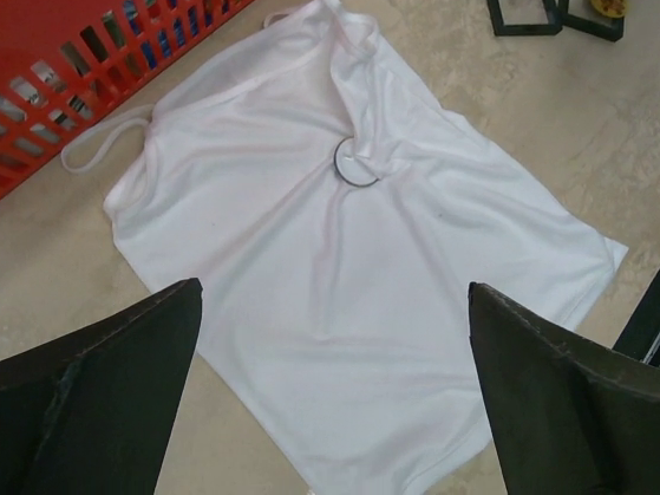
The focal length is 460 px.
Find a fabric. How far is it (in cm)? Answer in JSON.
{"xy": [335, 281], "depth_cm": 36.3}
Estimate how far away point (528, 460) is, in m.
0.096
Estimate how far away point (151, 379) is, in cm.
11.1
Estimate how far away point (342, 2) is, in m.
0.424
